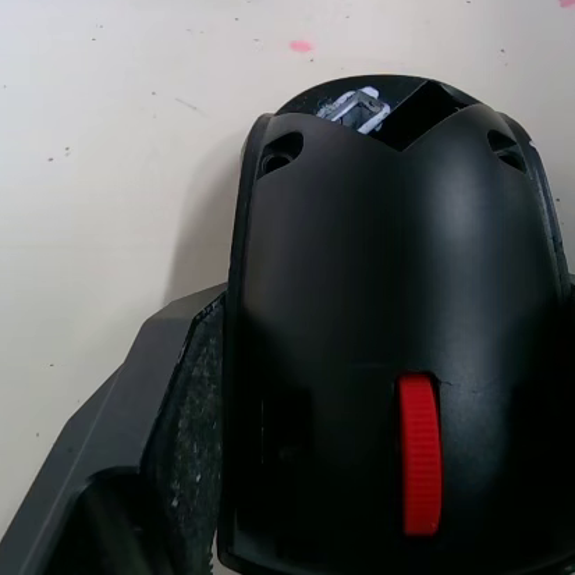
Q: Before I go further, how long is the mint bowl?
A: no mint bowl in view
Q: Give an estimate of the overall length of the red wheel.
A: 0.020 meters
